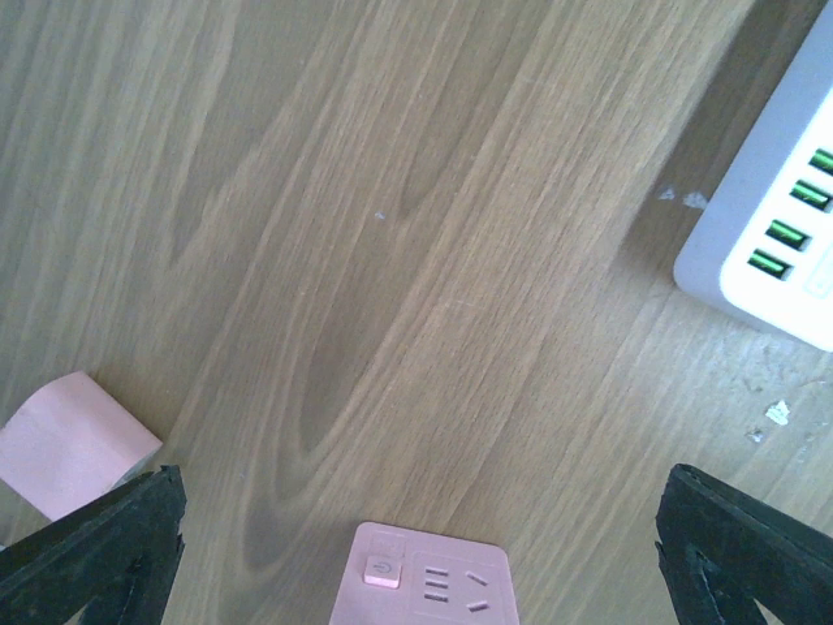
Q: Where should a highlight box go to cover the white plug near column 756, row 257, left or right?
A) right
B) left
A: A) right
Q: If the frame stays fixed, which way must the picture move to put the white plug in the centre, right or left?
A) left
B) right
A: A) left
